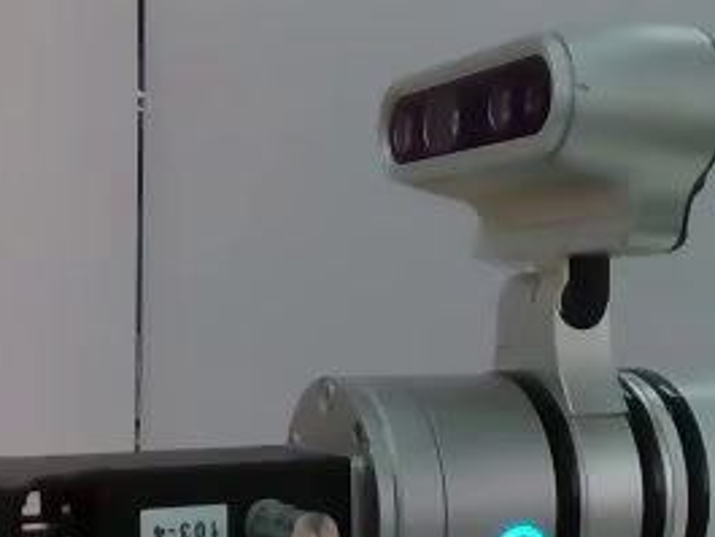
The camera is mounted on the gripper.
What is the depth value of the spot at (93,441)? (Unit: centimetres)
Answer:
Approximately 83.8 cm.
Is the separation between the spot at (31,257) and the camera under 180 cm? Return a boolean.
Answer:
true
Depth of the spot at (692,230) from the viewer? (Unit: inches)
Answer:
30.9 in.
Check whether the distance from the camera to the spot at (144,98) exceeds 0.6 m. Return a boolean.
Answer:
true
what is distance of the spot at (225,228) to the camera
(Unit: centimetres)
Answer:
That's 86.5 cm.
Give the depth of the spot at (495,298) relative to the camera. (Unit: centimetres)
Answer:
I'd say 81.7 cm.
